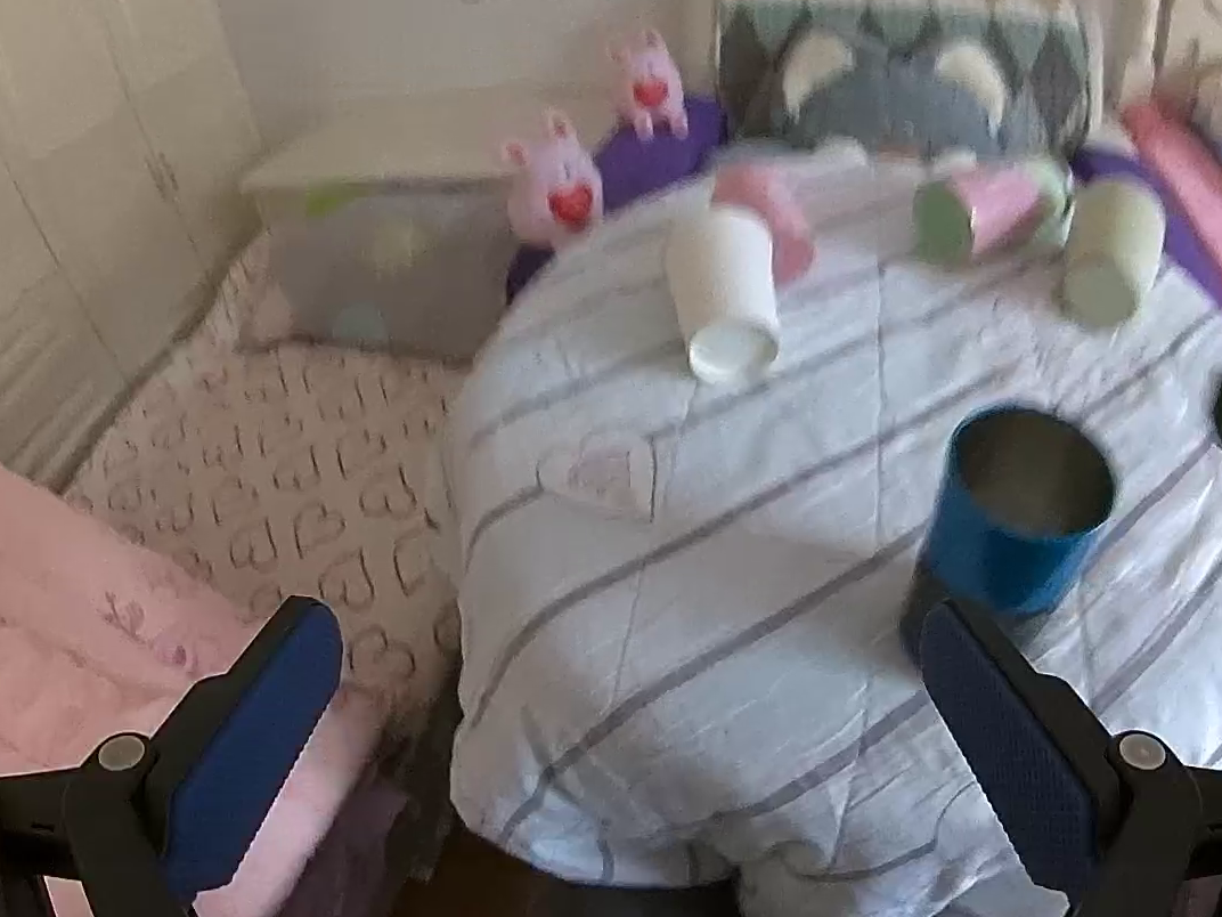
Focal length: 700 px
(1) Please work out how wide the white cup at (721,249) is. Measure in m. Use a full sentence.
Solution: A grasp on the white cup at (721,249) requires a jaw opening of about 0.060 meters.
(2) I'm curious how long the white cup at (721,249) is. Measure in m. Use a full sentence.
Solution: Physically, the white cup at (721,249) is about 0.108 meters in length.
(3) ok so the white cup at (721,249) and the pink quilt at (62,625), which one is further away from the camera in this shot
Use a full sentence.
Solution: In this photo, of the white cup at (721,249) and the pink quilt at (62,625), the more distant one is the pink quilt.
